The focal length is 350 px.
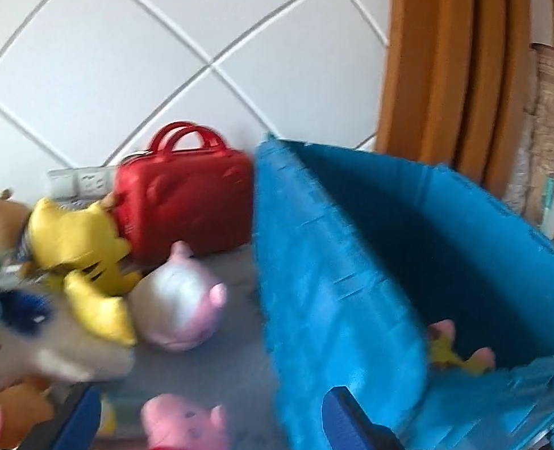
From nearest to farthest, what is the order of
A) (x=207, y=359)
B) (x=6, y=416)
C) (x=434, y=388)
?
1. (x=434, y=388)
2. (x=6, y=416)
3. (x=207, y=359)

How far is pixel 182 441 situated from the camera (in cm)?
30.0

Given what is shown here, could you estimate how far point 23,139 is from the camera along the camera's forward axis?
2.256 feet

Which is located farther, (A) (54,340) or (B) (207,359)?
(B) (207,359)

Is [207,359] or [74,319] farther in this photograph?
[207,359]

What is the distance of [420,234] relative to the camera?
29.17 inches

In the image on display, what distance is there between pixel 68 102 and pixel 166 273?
1.750ft

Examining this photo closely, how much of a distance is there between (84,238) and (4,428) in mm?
283

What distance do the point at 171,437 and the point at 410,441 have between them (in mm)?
250

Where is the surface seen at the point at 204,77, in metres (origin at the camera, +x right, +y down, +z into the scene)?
(-0.153, -0.358, 0.773)

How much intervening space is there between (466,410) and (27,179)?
0.965m

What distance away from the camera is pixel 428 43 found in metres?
0.751

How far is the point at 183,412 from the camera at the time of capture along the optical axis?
33.3cm

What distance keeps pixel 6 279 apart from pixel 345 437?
74.9 centimetres

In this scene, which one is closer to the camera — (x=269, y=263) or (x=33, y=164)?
(x=269, y=263)

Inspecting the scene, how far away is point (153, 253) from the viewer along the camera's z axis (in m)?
0.680

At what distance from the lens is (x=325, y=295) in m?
0.250

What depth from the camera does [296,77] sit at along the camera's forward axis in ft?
2.717

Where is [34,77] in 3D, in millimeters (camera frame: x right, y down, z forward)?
(-541, -392, 638)

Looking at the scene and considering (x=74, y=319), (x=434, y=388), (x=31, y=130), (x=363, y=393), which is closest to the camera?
(x=434, y=388)

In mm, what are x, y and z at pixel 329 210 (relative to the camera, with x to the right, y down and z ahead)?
(47, -14, 312)

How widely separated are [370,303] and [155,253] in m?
0.565

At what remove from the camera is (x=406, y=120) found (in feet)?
2.727
